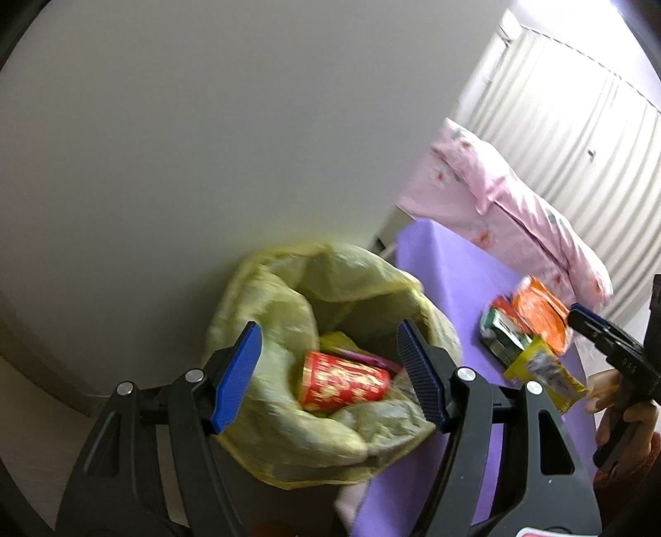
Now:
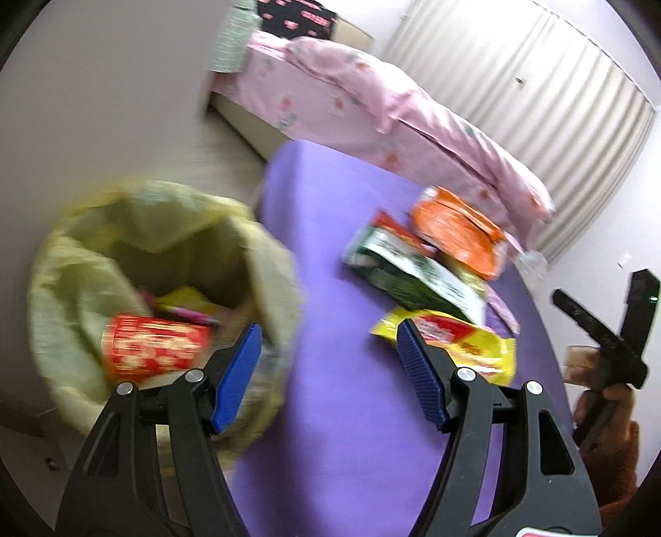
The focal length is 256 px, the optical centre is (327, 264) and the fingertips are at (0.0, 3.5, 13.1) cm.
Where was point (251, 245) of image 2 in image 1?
[429, 314]
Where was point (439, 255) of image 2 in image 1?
[531, 333]
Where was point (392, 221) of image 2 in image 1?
[504, 304]
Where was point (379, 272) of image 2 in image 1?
[497, 342]
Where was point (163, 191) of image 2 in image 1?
[361, 256]
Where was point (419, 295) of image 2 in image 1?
[519, 362]
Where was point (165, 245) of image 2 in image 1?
[345, 299]
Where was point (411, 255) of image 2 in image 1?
[515, 332]
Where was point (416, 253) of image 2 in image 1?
[518, 331]
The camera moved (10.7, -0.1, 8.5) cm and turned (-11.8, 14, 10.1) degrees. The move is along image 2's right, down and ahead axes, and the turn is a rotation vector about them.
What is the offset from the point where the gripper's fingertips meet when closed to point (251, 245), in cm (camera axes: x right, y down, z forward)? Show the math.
Same point in image 1: (429, 314)
Lens distortion: too large to triangulate
Depth ≈ 19.7 cm
Right of the camera ≈ -6.1 cm
Down from the camera ≈ -1.6 cm
Offset = (right, down, depth) - fingertips = (-6.1, -1.6, 19.7) - (0.0, 3.5, 13.1) = (-6.1, -5.1, 6.6) cm
Between the fingers? no
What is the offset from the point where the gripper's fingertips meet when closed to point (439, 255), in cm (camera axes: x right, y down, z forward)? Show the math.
Same point in image 1: (531, 333)
Lens distortion: too large to triangulate
Depth ≈ 33.0 cm
Right of the camera ≈ 15.5 cm
Down from the camera ≈ -1.2 cm
Offset = (right, down, depth) - fingertips = (15.5, -1.2, 33.0) - (0.0, 3.5, 13.1) = (15.5, -4.7, 19.9) cm
Between the fingers? no
